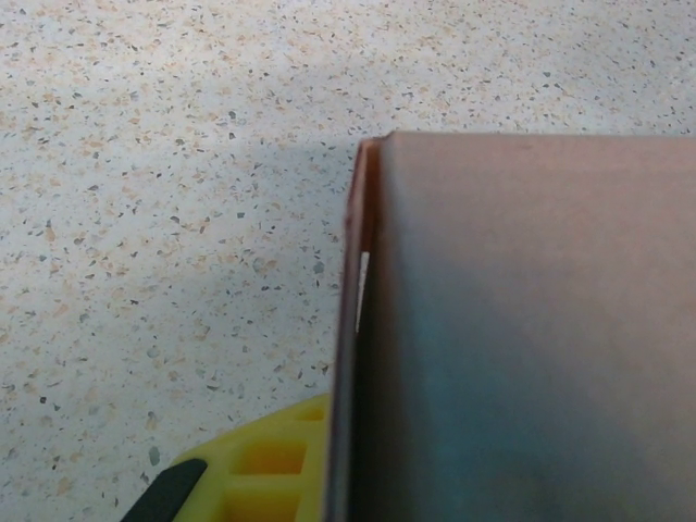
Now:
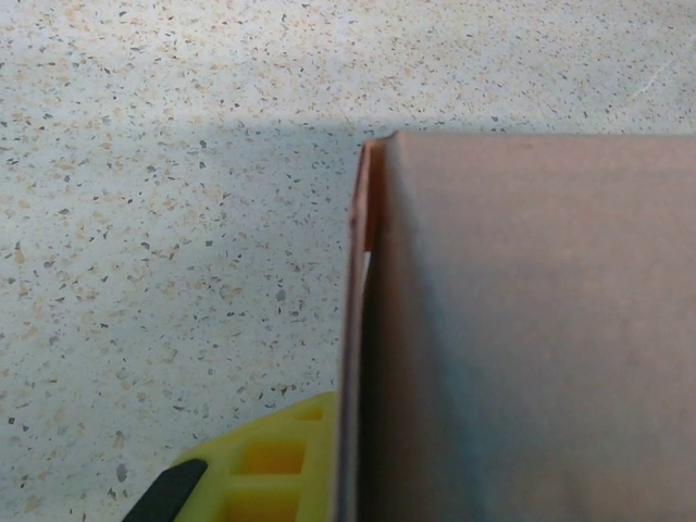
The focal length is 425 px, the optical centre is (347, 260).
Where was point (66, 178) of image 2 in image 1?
[95, 155]
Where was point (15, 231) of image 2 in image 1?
[46, 209]
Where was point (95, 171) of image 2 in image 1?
[123, 146]
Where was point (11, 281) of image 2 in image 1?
[42, 258]
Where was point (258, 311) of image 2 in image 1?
[294, 285]
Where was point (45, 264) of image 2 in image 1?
[75, 241]
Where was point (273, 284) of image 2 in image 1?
[310, 256]
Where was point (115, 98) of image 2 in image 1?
[143, 74]
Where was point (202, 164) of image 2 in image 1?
[232, 135]
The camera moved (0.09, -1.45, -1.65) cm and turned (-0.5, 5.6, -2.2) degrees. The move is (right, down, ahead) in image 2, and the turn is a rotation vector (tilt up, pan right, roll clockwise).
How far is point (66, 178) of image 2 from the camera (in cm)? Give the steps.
In image 1: (95, 155)
Lens distortion: small
Without the rotation = (95, 155) rotated by (0.5, -5.6, 2.2) degrees = (39, 133)
Disparity in y = 133 - 178 = -45 px
Pixels from centre = 133 - 260 = -127 px
Depth = (focal length × move down - pixels from centre × move ahead) / disparity = (425 × (-1.45) - (-127) × (-1.65)) / (-45) = (-616.25 - 209.55) / (-45) = -825.8 / (-45) = 18.4 cm
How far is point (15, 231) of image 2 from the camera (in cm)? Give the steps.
In image 1: (46, 209)
Lens distortion: small
Without the rotation = (46, 209) rotated by (0.5, -5.6, 2.2) degrees = (-19, 188)
Disparity in y = 188 - 231 = -43 px
Pixels from centre = 188 - 260 = -72 px
Depth = (focal length × move down - pixels from centre × move ahead) / disparity = (425 × (-1.45) - (-72) × (-1.65)) / (-43) = (-616.25 - 118.8) / (-43) = -735.05 / (-43) = 17.1 cm
